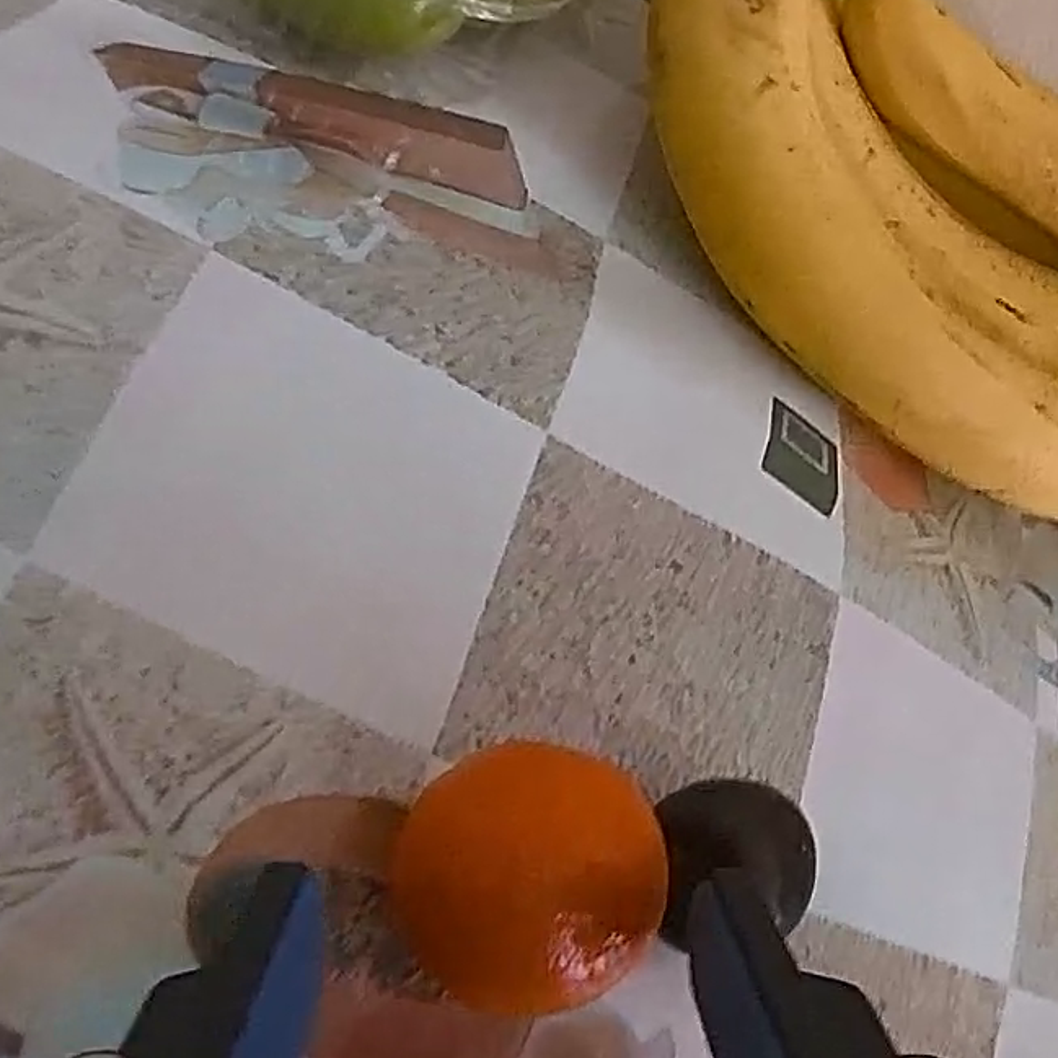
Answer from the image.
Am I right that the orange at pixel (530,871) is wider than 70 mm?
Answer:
no
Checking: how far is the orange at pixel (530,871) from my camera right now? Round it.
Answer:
The depth is 12 cm.
